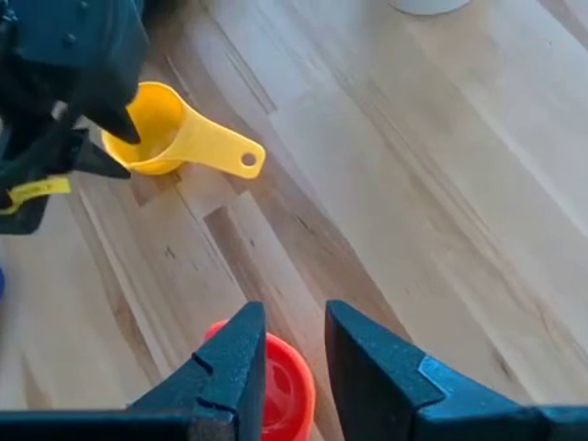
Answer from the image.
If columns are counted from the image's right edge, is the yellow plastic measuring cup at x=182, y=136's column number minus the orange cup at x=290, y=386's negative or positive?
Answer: Positive
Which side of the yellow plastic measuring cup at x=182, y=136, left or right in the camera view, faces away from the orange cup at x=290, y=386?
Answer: Left
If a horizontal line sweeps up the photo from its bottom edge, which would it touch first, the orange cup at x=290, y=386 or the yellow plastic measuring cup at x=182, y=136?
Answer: The orange cup
